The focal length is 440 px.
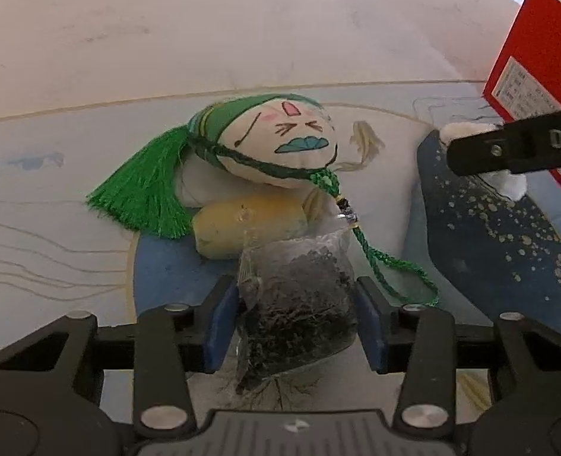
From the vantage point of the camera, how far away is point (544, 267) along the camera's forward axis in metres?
0.226

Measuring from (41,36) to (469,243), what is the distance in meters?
0.339

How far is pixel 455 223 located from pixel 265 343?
14.6 centimetres

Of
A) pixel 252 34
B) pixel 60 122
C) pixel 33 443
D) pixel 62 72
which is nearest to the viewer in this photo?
pixel 33 443

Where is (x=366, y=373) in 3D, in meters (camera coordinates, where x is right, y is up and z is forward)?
(0.035, -0.061, 0.176)

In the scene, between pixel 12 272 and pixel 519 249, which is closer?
pixel 12 272

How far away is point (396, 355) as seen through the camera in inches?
3.84

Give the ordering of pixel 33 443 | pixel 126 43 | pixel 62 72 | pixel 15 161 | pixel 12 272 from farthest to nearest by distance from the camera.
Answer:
pixel 126 43, pixel 62 72, pixel 15 161, pixel 12 272, pixel 33 443

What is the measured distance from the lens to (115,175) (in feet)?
0.719

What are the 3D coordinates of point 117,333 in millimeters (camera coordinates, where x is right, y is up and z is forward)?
(-38, -25, 96)

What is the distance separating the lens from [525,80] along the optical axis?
0.282 metres

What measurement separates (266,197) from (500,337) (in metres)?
0.138

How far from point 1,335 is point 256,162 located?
13.9 cm

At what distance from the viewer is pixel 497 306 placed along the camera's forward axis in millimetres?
206

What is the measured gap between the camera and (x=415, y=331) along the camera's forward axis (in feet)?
0.333

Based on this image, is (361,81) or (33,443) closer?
(33,443)

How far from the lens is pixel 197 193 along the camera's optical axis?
0.724 ft

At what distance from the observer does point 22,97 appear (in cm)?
24.6

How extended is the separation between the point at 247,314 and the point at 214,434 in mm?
85

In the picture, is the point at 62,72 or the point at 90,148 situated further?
the point at 62,72

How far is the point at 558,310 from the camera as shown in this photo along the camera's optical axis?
0.208 meters

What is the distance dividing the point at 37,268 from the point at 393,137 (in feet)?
0.723

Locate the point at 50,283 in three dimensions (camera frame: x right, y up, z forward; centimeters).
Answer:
(-10.2, -2.7, 17.8)
